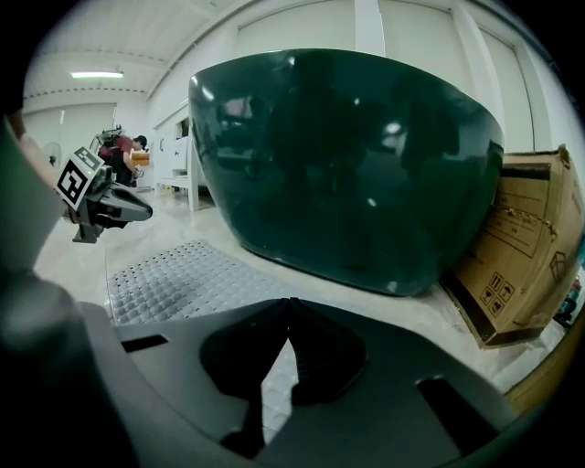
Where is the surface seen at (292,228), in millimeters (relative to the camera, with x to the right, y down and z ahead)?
(-1, -12, 361)

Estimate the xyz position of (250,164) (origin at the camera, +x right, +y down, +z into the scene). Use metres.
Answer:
(-0.107, -0.172, 0.322)

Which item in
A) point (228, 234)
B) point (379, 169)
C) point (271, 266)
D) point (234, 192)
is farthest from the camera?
point (228, 234)

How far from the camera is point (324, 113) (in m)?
0.210

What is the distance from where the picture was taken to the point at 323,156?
0.250m

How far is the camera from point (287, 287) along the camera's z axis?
0.347 m

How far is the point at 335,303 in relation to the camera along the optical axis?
318 mm

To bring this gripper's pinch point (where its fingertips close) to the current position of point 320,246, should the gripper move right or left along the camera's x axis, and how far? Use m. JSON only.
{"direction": "right", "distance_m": 0.078}

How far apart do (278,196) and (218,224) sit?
50.9cm

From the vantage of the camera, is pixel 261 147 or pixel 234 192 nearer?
pixel 261 147

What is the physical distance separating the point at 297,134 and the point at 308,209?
165mm

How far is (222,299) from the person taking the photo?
270 millimetres

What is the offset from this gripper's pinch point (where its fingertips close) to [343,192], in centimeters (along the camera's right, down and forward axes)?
(11.0, -13.6, 16.2)

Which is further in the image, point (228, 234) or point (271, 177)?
point (228, 234)

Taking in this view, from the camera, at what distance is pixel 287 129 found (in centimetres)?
24.8

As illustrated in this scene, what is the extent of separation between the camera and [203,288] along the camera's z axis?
0.286 meters

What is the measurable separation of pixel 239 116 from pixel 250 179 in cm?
16.5

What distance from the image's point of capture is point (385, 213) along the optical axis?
253 mm

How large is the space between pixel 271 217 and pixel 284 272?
0.569 feet

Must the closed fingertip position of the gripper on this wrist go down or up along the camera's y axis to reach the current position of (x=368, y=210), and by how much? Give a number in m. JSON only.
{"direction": "up", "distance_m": 0.099}

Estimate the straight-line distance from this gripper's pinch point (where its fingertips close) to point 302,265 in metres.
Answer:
0.309

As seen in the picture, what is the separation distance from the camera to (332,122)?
214 mm

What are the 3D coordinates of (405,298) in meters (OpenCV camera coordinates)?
(0.354, 0.208, 0.340)

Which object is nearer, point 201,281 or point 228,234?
point 201,281

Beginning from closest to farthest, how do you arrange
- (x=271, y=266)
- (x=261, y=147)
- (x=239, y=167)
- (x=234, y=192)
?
1. (x=261, y=147)
2. (x=239, y=167)
3. (x=234, y=192)
4. (x=271, y=266)

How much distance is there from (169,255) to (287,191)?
17.23 inches

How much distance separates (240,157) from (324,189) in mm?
232
